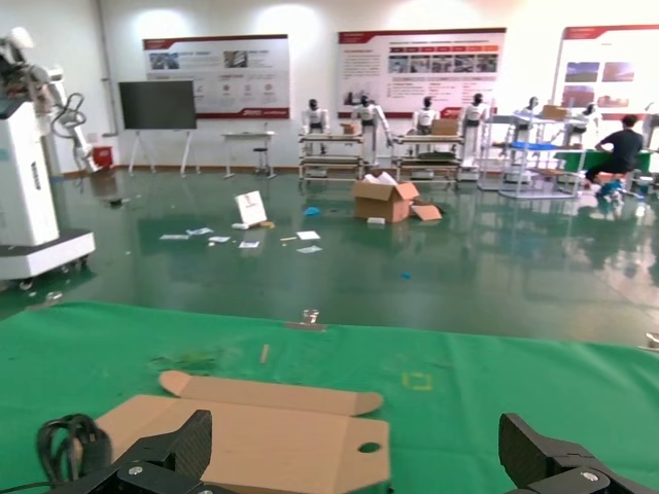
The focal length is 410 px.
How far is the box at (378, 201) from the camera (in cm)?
443.3
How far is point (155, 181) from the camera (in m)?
6.521
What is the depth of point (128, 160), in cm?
724.1
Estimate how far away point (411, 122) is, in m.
6.826
